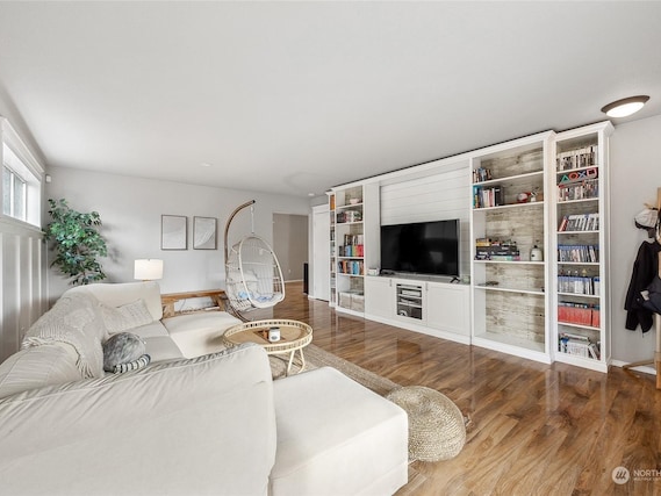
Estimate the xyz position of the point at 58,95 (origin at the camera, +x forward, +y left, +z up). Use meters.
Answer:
(2.18, 2.09, 1.17)

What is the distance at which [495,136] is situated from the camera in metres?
3.14

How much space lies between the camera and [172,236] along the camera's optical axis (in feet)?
16.4

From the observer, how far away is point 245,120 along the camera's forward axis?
8.71 feet

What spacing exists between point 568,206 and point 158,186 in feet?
19.1

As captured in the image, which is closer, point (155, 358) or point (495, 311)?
point (155, 358)

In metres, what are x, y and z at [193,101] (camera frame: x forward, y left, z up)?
(2.31, 1.11, 1.18)

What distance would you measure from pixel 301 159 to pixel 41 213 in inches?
133

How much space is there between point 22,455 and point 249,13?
1.87 meters

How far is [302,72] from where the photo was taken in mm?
1941

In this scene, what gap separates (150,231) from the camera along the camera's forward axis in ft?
15.8

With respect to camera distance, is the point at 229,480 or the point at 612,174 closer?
the point at 229,480

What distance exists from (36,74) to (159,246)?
3.33 meters

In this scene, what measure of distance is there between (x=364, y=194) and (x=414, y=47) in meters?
3.20

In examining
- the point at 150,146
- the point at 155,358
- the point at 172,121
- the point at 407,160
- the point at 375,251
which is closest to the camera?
the point at 155,358

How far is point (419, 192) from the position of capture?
453cm

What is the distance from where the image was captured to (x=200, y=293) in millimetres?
4962

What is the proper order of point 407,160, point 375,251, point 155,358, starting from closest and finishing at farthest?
point 155,358, point 407,160, point 375,251

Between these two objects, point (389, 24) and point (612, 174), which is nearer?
point (389, 24)

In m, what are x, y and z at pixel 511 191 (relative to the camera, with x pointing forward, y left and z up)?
(3.57, -2.21, 0.70)

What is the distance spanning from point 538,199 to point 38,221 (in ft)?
19.3

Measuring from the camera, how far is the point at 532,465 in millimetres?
1640

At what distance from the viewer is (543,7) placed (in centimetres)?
145
